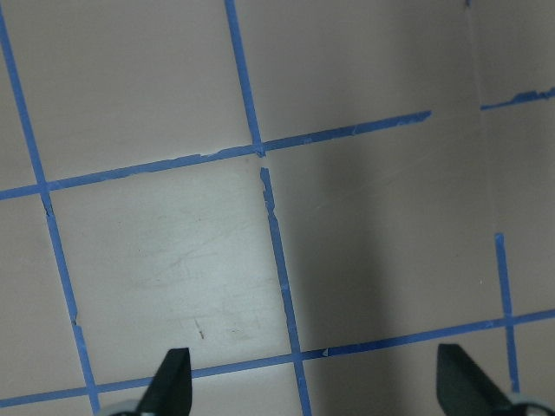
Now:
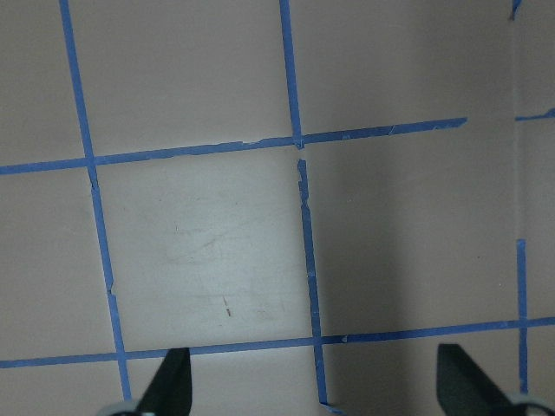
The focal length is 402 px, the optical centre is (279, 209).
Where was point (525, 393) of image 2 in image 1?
[518, 394]
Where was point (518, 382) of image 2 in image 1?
[509, 383]
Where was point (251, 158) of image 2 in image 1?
[210, 170]
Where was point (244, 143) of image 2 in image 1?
[202, 156]
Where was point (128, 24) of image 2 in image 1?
[71, 42]
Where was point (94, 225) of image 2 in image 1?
[53, 254]
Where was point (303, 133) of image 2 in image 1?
[262, 140]
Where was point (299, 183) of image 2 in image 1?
[264, 192]
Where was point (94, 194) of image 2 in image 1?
[49, 221]
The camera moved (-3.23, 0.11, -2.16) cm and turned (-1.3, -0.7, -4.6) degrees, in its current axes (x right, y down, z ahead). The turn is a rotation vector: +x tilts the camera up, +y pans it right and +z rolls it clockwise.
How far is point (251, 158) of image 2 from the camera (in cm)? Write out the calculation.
Match in image 1: (210, 170)
Lens distortion: small
Without the rotation = (210, 170) rotated by (1.3, 0.7, 4.6) degrees = (219, 156)
Parallax in x = 219 - 251 = -32 px
Pixels from centre = 219 - 279 = -60 px
Depth = (focal length · move right - pixels from centre · move ahead) / parallax = (402 · (-3.23) - (-60) · (-2.16)) / (-32) = (-1298.46 - 129.6) / (-32) = -1428.06 / (-32) = 44.6 cm
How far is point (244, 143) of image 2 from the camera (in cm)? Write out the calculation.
Match in image 1: (202, 156)
Lens distortion: small
Without the rotation = (202, 156) rotated by (1.3, 0.7, 4.6) degrees = (212, 141)
Parallax in x = 212 - 244 = -32 px
Pixels from centre = 212 - 279 = -67 px
Depth = (focal length · move right - pixels from centre · move ahead) / parallax = (402 · (-3.23) - (-67) · (-2.16)) / (-32) = (-1298.46 - 144.72) / (-32) = -1443.18 / (-32) = 45.1 cm
